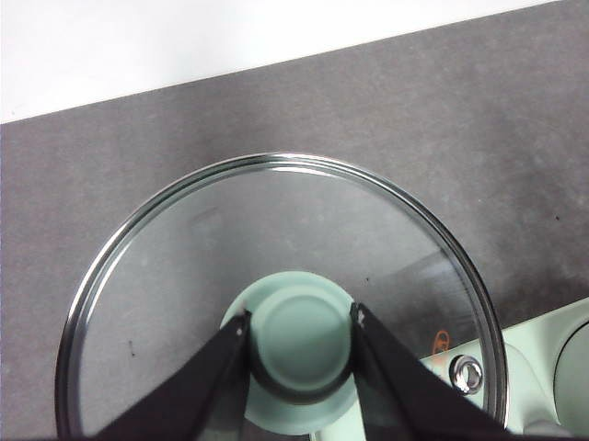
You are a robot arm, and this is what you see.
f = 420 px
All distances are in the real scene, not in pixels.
distance from the point at (87, 98) to the point at (518, 363): 49.7 centimeters
the point at (289, 120) camera depth: 48.8 centimeters
the point at (107, 278) depth (from camera): 14.7 centimeters
the point at (87, 98) depth: 47.4 centimeters
lens-to-point at (462, 121) distance: 50.0 centimeters
